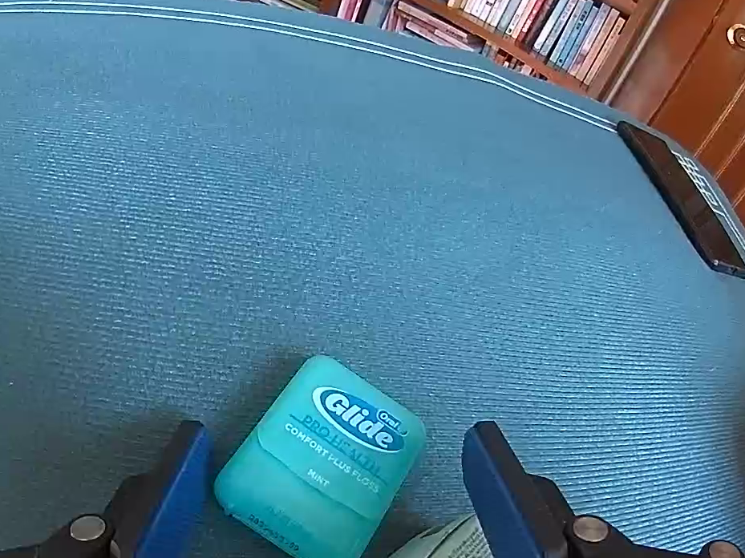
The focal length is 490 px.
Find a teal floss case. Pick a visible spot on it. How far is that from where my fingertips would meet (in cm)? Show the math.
Where the fingertips would meet: at (333, 434), depth ~ 13.1 cm
Teal floss case: at (321, 466), depth ~ 11.9 cm
Ahead = object depth - fingertip depth = 11.9 - 13.1 = -1.2 cm
Right of the fingertips ~ -0.3 cm
Down from the fingertips ~ 0.5 cm
Total distance = sqrt(ahead**2 + right**2 + down**2) = sqrt((-1.2)**2 + (-0.3)**2 + 0.5**2) = 1.3 cm
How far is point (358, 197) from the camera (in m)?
0.211
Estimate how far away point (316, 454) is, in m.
0.120
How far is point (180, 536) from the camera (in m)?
0.089
